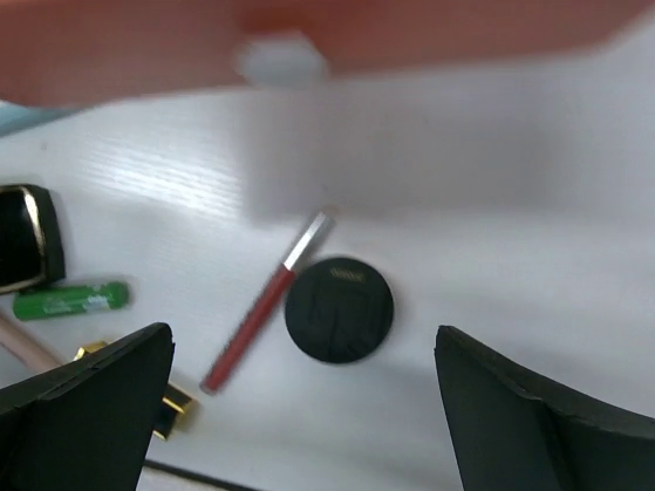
Prompt: To move the view from the black square compact at pixel (x=2, y=243) over to the round compact at pixel (x=339, y=301), should the camera pan left or right?
Response: right

Prompt: Suppose the round compact at pixel (x=339, y=301) was accidentally set down in the black square compact at pixel (x=2, y=243)'s spot. To return it, should it go right or left in this view?
Response: right

